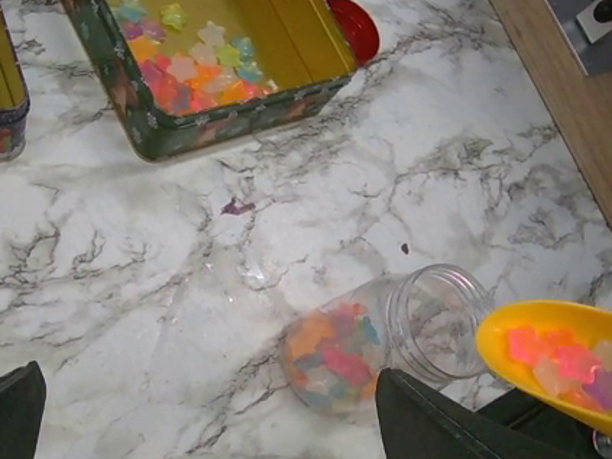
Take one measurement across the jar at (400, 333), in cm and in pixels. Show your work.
Actual span ~ 13.1 cm
Edge pixels: (284, 367), (490, 308)
Span in pixels = sqrt((490 - 284)**2 + (367 - 308)**2) = 214 px
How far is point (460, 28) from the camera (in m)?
0.563
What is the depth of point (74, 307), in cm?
34.4
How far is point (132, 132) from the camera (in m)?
0.379
